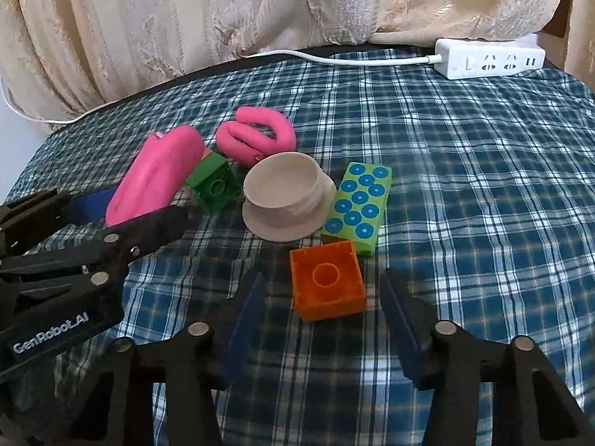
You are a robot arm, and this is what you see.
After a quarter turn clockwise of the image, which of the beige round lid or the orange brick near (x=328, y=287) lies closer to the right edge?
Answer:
the beige round lid
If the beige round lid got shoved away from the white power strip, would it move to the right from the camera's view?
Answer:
no
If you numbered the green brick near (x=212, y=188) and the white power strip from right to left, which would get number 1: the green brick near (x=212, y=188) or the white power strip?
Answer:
the white power strip
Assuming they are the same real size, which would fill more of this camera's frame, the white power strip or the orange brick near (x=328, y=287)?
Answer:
the orange brick
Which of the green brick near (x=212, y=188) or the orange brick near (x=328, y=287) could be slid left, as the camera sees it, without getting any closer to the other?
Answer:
the green brick
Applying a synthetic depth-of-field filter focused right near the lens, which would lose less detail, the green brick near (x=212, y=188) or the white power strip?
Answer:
the green brick
